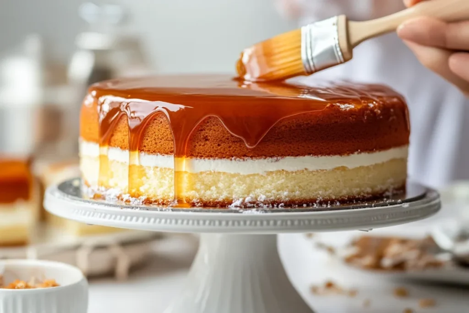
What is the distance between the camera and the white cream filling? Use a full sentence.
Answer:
Measured from the camera, the white cream filling is 62.3 cm away.
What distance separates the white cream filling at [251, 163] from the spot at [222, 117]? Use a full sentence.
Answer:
The distance from the white cream filling at [251, 163] to the spot at [222, 117] is 3.5 cm.
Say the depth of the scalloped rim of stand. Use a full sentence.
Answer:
The distance from the camera to the scalloped rim of stand is 58.7 cm.
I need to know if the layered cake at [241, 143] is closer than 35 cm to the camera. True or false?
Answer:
false
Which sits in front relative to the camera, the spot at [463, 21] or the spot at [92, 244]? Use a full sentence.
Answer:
Between the spot at [463, 21] and the spot at [92, 244], the one closer to the camera is the spot at [463, 21].
